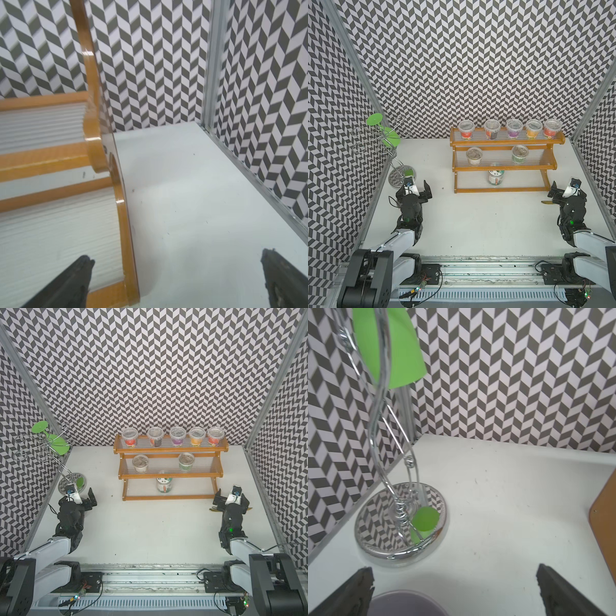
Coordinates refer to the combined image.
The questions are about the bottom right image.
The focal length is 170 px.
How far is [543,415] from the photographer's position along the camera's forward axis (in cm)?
47.4

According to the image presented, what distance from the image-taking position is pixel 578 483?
374 mm

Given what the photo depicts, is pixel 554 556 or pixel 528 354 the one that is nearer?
pixel 554 556

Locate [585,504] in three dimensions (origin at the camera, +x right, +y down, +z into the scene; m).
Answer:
(0.218, 0.071, 0.330)

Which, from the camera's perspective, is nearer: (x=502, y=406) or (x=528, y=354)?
(x=528, y=354)

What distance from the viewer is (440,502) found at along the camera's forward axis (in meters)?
0.30

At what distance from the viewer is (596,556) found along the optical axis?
0.25 metres

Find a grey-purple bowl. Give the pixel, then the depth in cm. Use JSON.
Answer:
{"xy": [403, 603], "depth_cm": 15.2}

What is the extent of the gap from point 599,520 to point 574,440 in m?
0.26

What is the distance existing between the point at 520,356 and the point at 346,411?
1.254 ft

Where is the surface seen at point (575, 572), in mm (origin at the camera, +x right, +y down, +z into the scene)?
(143, 132, 229)

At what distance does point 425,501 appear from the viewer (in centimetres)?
30.2

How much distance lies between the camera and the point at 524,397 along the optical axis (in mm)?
458

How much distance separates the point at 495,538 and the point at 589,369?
0.39 metres

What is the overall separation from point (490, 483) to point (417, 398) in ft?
1.04

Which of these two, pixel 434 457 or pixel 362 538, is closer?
pixel 362 538

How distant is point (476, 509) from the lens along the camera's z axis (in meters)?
0.31

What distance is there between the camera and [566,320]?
14.69 inches
